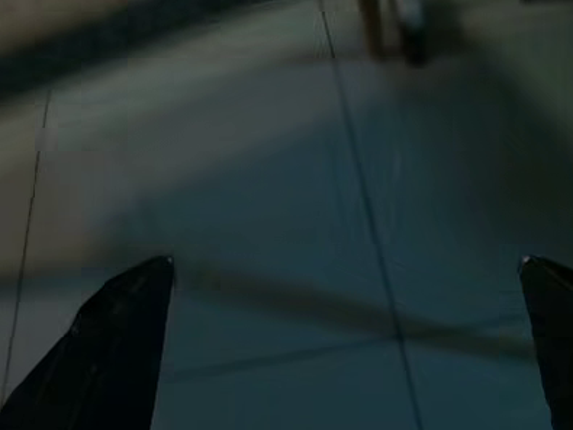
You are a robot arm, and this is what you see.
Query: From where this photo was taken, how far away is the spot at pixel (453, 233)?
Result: around 82.9cm
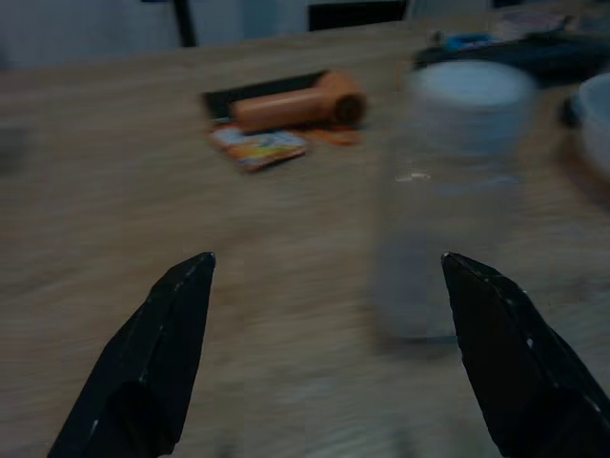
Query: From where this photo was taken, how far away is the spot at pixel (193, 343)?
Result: around 8.7cm
